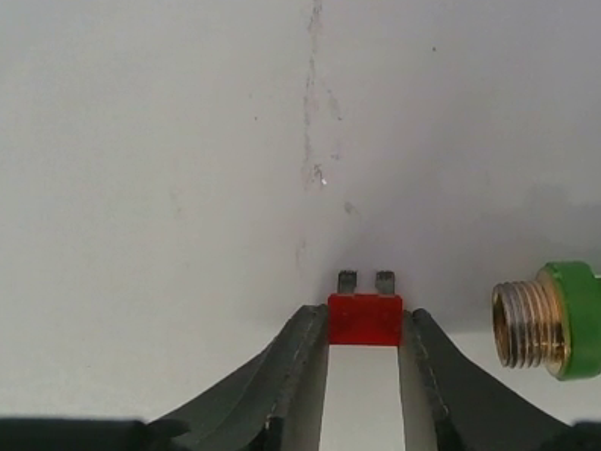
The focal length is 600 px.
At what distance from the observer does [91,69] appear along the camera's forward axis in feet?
0.472

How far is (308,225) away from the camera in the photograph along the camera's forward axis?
0.480ft

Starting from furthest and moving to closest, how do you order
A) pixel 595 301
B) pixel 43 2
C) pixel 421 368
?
pixel 43 2
pixel 595 301
pixel 421 368

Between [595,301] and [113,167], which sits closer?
[595,301]

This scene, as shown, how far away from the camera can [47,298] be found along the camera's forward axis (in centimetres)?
15.6

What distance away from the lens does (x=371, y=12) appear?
0.443 feet

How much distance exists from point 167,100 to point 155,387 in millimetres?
73

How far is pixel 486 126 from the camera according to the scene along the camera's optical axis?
137 millimetres

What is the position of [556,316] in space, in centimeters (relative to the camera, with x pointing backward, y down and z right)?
(-12.3, 2.0, 5.5)

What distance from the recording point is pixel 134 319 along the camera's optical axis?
0.509 feet

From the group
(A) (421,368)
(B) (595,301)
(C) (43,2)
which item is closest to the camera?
(A) (421,368)

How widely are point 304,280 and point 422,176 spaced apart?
0.126 ft

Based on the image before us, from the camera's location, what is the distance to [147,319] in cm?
15.5

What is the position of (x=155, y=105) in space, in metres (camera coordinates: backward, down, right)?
(-0.144, -0.028, -0.033)

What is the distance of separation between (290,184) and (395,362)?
0.172 feet

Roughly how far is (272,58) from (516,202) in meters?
0.067

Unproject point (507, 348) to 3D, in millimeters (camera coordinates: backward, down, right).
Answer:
(-129, 28, 47)

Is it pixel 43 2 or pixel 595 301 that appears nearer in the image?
pixel 595 301

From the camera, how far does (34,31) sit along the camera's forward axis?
14.4 cm

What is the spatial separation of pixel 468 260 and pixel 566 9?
62 millimetres

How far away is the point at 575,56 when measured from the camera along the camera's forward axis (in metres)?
0.132

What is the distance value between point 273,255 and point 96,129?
5.1 cm

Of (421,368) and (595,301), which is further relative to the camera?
(595,301)
